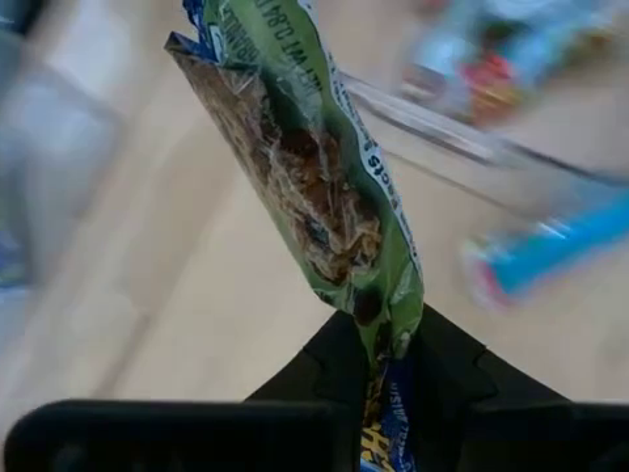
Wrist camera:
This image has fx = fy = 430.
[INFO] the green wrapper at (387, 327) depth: 3.4 inches.
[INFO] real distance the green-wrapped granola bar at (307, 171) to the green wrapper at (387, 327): 1.4 inches.
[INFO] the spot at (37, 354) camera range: 11.6 inches.
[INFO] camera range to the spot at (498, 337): 8.9 inches.
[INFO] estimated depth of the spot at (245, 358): 10.2 inches.
